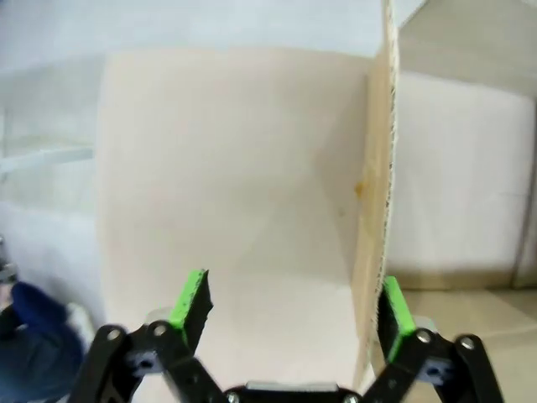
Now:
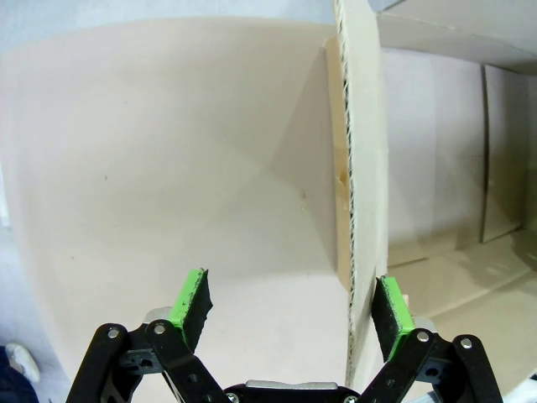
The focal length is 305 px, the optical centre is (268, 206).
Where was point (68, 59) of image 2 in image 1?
[159, 67]
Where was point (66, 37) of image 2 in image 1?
[159, 48]
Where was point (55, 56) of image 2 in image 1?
[149, 63]
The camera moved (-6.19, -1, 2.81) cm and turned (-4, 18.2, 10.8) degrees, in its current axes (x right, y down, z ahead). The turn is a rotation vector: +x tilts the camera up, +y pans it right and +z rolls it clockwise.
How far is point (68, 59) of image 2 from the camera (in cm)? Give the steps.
Match in image 1: (159, 67)
Lens distortion: too large to triangulate
Estimated depth ≈ 22.0 cm
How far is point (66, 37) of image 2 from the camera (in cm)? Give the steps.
Match in image 1: (159, 48)
Lens distortion: too large to triangulate
Estimated depth ≈ 21.3 cm
